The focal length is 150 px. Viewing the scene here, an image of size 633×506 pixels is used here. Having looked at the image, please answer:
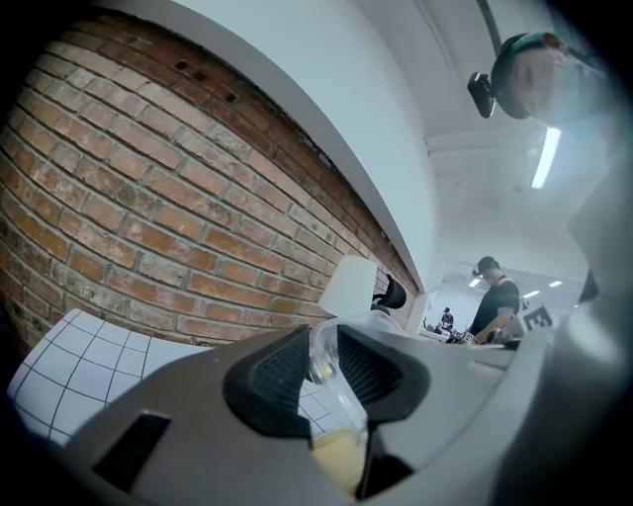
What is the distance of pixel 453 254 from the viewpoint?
214.9 centimetres

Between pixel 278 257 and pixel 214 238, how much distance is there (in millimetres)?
191

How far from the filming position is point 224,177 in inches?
12.23

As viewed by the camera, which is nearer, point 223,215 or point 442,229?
point 223,215

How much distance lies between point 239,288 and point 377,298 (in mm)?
827

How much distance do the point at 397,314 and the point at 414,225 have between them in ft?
3.578

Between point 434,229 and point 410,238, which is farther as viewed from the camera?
point 434,229

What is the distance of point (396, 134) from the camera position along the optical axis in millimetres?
641

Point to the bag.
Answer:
(334, 405)

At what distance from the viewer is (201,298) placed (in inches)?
12.17

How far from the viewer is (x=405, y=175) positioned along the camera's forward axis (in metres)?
0.760

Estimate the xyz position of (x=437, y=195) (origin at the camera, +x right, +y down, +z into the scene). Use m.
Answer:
(1.988, -0.966, 2.008)

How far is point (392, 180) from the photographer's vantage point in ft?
2.060

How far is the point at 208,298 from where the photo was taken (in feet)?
1.055

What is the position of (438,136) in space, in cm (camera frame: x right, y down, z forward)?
(128.8, -124.6, 109.0)

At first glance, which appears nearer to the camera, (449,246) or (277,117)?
(277,117)

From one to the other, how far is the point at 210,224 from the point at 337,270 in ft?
1.174

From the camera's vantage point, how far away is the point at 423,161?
3.784 feet
